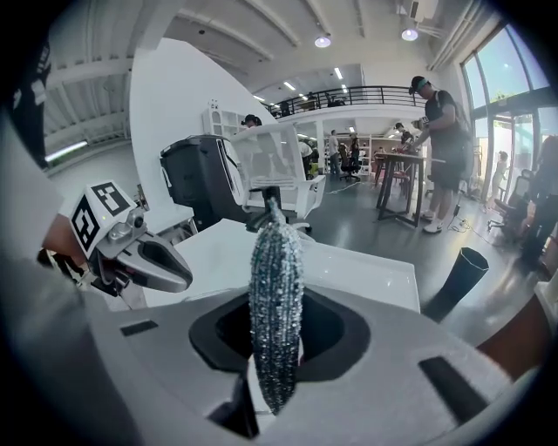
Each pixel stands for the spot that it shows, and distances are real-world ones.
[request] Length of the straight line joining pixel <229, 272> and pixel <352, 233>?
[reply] 4.0 feet
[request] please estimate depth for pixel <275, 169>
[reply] 2.5 feet
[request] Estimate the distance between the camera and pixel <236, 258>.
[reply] 1.3 feet
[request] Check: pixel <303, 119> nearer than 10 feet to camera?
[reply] nope
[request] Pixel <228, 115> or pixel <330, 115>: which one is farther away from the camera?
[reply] pixel <330, 115>
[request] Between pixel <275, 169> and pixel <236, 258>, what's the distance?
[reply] 1.9 feet
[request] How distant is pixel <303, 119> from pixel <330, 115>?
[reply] 3.6 feet
